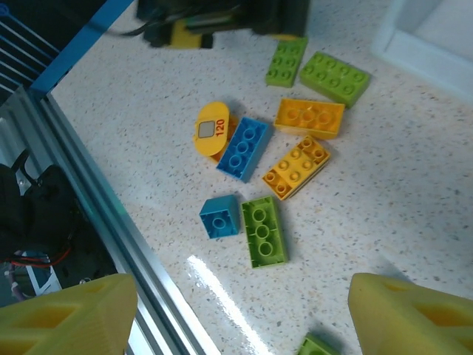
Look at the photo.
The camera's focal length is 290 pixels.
Cropping in from just one edge, from which edge, bottom or top, would the short green brick seen at (326,74) survive longer than the blue brick seen at (247,146)? -> Bottom.
Which direction, left or right, in the image should the blue brick seen at (247,146) be carried to place it onto the short green brick seen at (326,74)? -> Right.
If the short green brick seen at (326,74) got shoved away from the blue brick seen at (247,146), would it move to the right from the camera's view? -> Yes.
